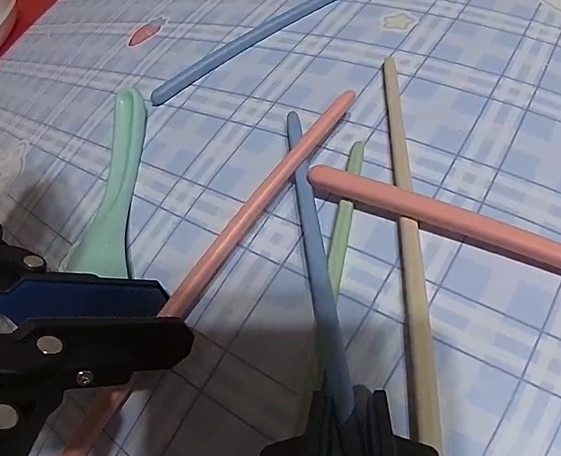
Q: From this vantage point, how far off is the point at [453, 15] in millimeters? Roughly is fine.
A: Its depth is about 206 mm.
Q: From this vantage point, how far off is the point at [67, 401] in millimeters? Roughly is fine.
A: Its depth is about 161 mm.
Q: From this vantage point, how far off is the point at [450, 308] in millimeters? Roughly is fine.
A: Its depth is about 132 mm.
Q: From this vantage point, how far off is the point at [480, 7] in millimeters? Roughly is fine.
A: Its depth is about 205 mm.
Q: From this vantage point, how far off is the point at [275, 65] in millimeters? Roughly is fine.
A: Its depth is about 222 mm.
